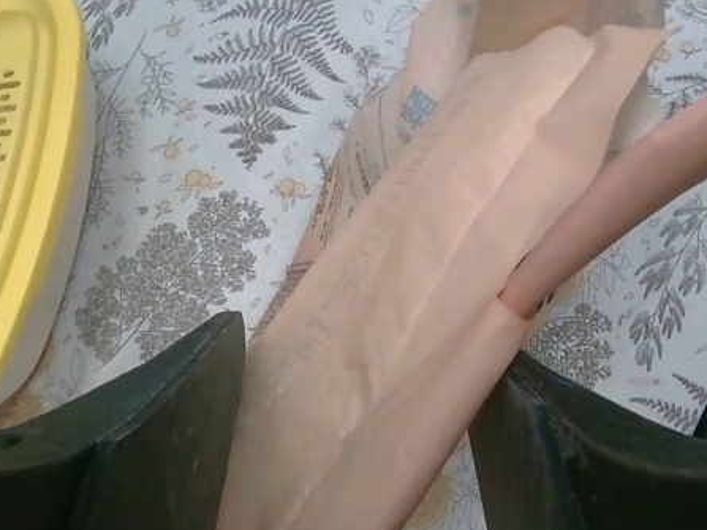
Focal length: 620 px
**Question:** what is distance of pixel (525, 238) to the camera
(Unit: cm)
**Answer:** About 11.2 cm

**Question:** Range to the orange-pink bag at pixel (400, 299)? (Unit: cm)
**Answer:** About 11.9 cm

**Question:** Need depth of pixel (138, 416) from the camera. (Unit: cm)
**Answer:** About 8.5 cm

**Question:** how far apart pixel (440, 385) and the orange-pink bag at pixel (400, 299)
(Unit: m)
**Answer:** About 0.018 m

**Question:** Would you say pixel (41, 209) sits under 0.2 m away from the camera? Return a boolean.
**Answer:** False

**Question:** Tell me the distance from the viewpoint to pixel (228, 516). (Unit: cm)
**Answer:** About 12.3 cm

